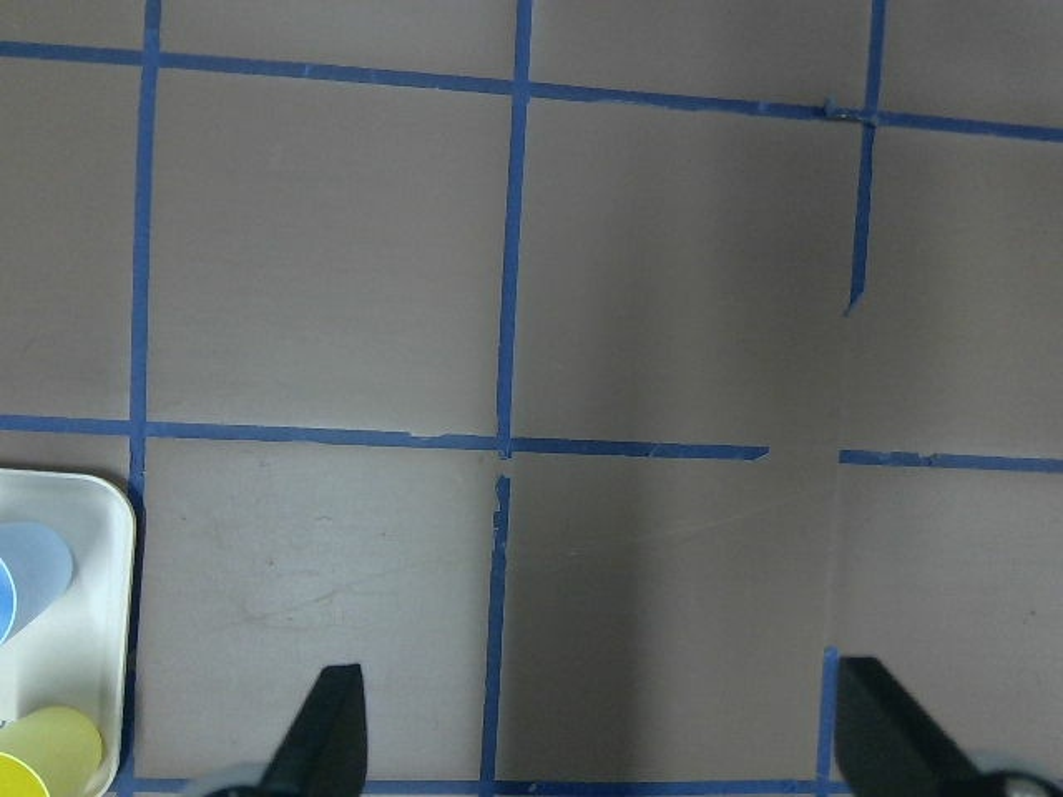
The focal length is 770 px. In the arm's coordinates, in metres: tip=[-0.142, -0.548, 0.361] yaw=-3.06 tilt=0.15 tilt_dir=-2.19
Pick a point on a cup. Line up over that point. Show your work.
Cup: at (35, 555)
Spot straight below the gripper: (507, 487)
Offset right in the picture ≈ -0.286 m
Offset up in the picture ≈ -0.028 m
Picture right, in the arm's axes = (cos(yaw), sin(yaw)) = (cos(-3.06), sin(-3.06)) = (-0.997, -0.082)
Picture up, in the arm's axes = (-sin(yaw), cos(yaw)) = (0.082, -0.997)
Move = offset right × picture right + offset up × picture up = -0.286 × (-0.997, -0.082) + (-0.028) × (0.082, -0.997) = (0.283, 0.051) m
New position = tip + move = (-0.142, -0.548) + (0.283, 0.051) = (0.141, -0.497) m
Distance to move = √(0.283² + 0.051²) = 0.288 m
Lined up to begin with (within 0.02 m)? 0.288 ≥ 0.02, so no
